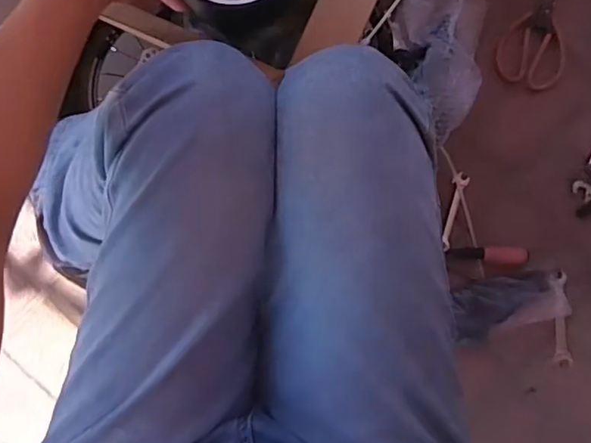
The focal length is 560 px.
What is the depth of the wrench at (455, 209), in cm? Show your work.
Edges: (451, 179), (451, 246)
Real span across the view ≈ 10.4 cm
Span in the image = 246 - 179 = 67 px
Distance = focal length * real span / span in the image = 560 * 10.4 / 67 = 86.9 cm
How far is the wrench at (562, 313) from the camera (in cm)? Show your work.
Edges: (560, 271), (563, 365)
Real span across the view ≈ 14.2 cm
Span in the image = sqrt((563 - 560)^2 + (365 - 271)^2) = 94 px
Distance = focal length * real span / span in the image = 560 * 14.2 / 94 = 84.6 cm
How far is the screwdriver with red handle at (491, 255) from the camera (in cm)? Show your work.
Edges: (445, 253), (529, 257)
Real span across the view ≈ 12.7 cm
Span in the image = sqrt((529 - 445)^2 + (257 - 253)^2) = 84 px
Distance = focal length * real span / span in the image = 560 * 12.7 / 84 = 84.7 cm
